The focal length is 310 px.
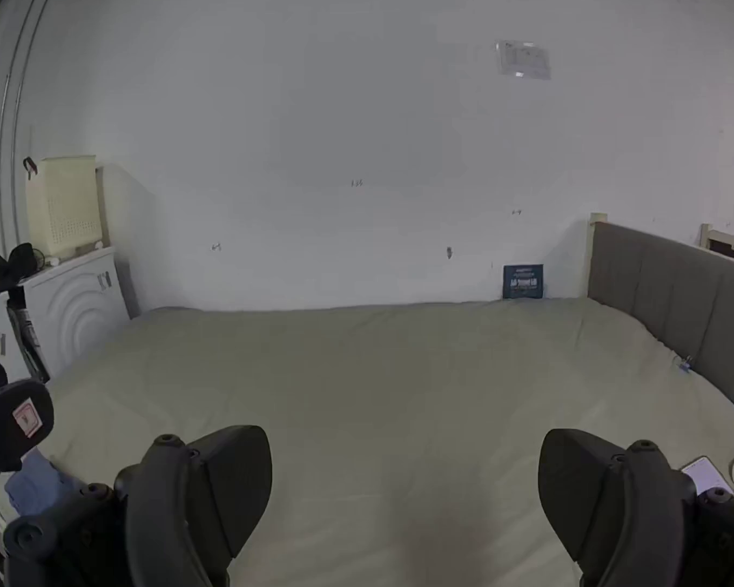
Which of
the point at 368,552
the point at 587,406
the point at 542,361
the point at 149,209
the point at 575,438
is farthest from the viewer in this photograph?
the point at 149,209

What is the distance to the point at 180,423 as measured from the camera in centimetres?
55.9

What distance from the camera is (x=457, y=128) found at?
3.247 ft

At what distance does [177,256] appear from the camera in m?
1.288

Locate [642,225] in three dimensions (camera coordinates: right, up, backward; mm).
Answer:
(1220, 310, -967)

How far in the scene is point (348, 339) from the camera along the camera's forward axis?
35.66 inches

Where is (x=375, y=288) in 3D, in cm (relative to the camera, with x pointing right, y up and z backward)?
(3.4, 2.1, -121.6)

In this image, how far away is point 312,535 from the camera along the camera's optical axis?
1.103 feet

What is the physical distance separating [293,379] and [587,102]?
144.8cm

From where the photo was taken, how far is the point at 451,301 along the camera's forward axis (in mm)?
1196

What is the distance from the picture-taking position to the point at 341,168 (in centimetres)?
109.0

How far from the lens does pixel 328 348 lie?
34.30 inches

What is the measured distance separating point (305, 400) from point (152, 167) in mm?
1327

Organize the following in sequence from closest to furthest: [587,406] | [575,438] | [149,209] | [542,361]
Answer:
[575,438] < [587,406] < [542,361] < [149,209]

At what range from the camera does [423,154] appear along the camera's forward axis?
103.8cm

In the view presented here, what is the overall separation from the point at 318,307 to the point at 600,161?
1.335 metres

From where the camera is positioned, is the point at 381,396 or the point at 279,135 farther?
the point at 279,135

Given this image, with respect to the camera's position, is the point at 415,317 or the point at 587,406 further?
the point at 415,317

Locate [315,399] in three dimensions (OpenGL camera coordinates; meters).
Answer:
(-0.115, -0.228, -0.640)

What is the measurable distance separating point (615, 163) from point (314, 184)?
1248 millimetres

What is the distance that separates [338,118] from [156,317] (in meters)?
1.149

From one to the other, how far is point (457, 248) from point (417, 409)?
72.8 cm

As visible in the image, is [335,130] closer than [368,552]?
No
